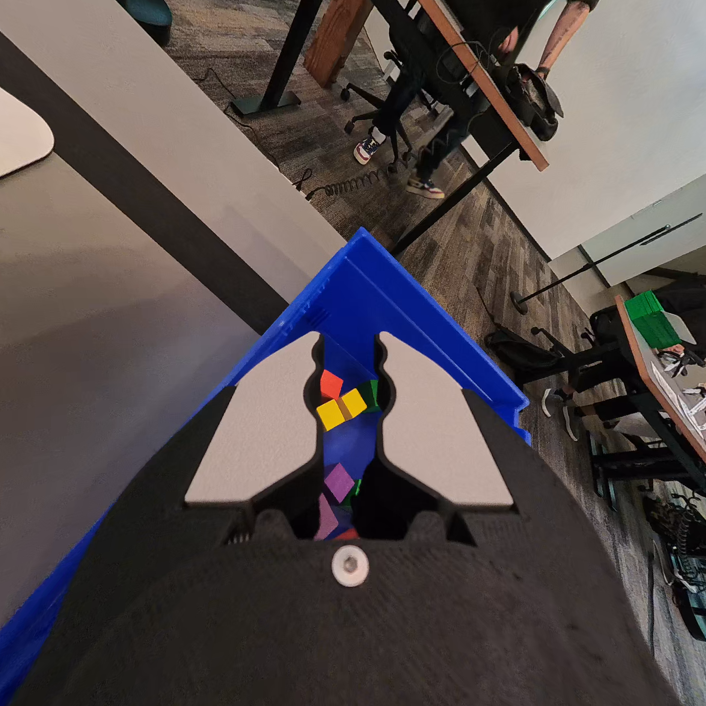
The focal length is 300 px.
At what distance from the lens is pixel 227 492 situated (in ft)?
0.209

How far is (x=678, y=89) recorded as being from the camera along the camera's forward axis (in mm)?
2732

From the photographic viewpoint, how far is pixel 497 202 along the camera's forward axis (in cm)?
378.1

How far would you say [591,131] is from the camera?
309.1 cm

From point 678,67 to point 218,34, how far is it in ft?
12.345

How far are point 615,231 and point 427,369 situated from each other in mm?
5146

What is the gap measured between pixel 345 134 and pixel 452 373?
2.339 metres

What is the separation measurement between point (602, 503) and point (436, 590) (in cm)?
306.1

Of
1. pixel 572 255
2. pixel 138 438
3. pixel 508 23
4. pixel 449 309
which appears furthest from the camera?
pixel 572 255

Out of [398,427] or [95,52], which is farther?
[95,52]

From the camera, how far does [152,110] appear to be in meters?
0.278

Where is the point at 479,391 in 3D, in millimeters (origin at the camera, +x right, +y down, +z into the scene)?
(117, 35, 280)

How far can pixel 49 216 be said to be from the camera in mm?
196

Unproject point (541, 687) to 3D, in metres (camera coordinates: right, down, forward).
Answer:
(0.024, 0.042, 0.038)

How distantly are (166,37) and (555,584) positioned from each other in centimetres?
209.4

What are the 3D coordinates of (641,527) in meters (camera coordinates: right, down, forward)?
(2.406, 1.456, 2.525)

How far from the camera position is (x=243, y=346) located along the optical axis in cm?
24.1

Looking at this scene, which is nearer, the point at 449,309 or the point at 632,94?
the point at 449,309

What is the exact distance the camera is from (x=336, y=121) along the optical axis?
205.7cm

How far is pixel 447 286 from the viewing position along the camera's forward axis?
2.112m

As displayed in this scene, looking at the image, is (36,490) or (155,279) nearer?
(36,490)

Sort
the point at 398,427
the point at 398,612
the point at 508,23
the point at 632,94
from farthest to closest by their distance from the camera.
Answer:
the point at 632,94
the point at 508,23
the point at 398,427
the point at 398,612

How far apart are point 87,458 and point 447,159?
390.6 centimetres
